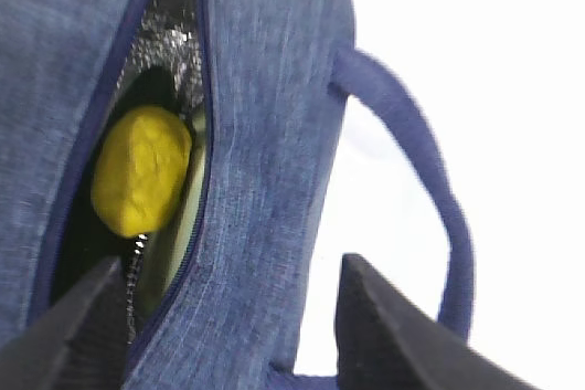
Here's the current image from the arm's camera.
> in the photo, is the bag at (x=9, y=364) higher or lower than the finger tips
lower
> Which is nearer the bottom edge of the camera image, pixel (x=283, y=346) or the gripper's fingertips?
pixel (x=283, y=346)
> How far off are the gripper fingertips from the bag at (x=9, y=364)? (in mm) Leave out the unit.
52
